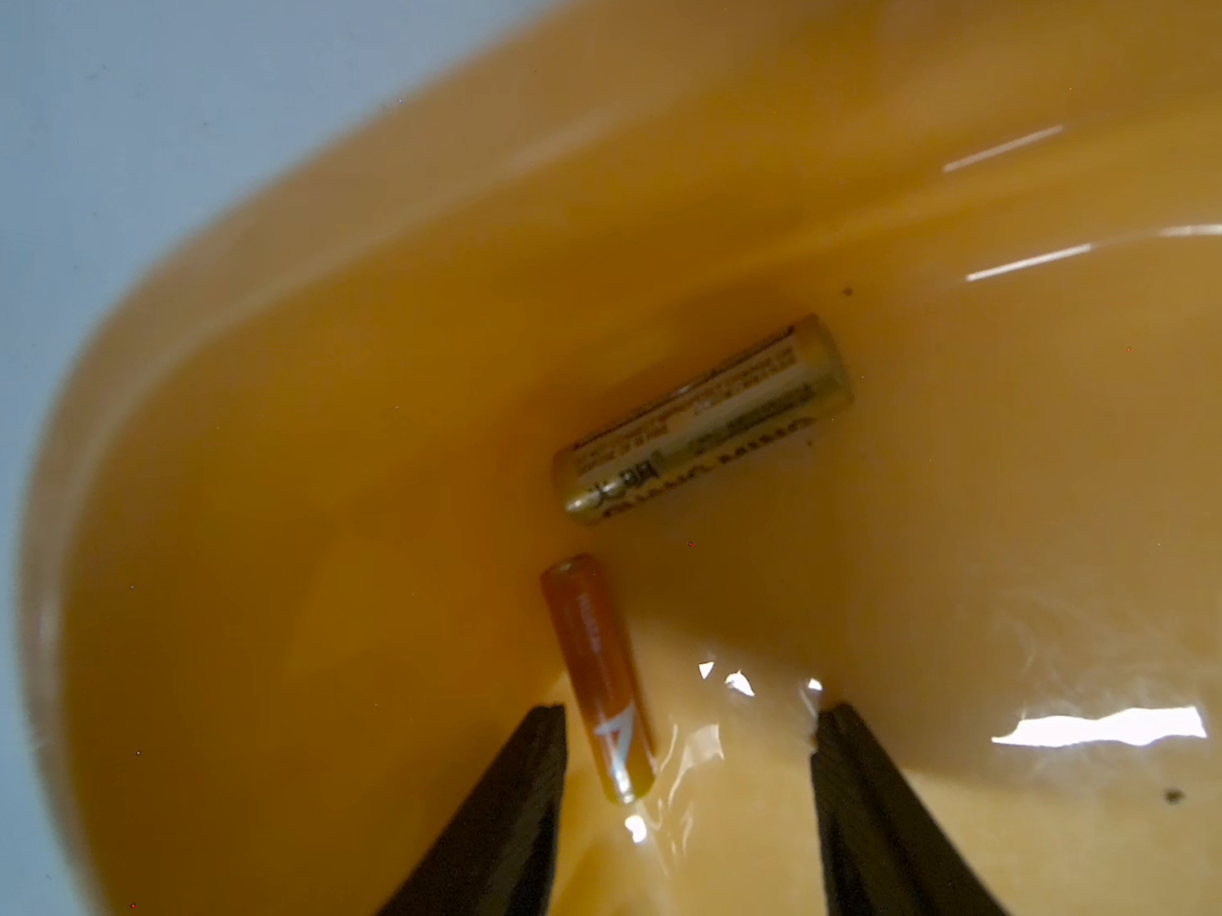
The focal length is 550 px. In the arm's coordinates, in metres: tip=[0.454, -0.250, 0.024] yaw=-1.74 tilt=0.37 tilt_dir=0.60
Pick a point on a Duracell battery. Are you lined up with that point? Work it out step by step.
Duracell battery: at (588, 632)
Where the gripper would land: (705, 695)
Error right in the picture ≈ -0.020 m
Error up in the picture ≈ 0.013 m
Picture right, in the arm's axes = (cos(yaw), sin(yaw)) = (cos(-1.74), sin(-1.74)) = (-0.168, -0.986)
Picture up, in the arm's axes = (-sin(yaw), cos(yaw)) = (0.986, -0.168)
Move = error right · picture right + error up · picture up = -0.020 · (-0.168, -0.986) + 0.013 · (0.986, -0.168) = (0.016, 0.018) m
Target = tip + move = (0.454, -0.250) + (0.016, 0.018) = (0.470, -0.232) m
Length of the move = √(0.016² + 0.018²) = 0.024 m
Lined up (within 0.02 m)? 0.024 ≥ 0.02, so no
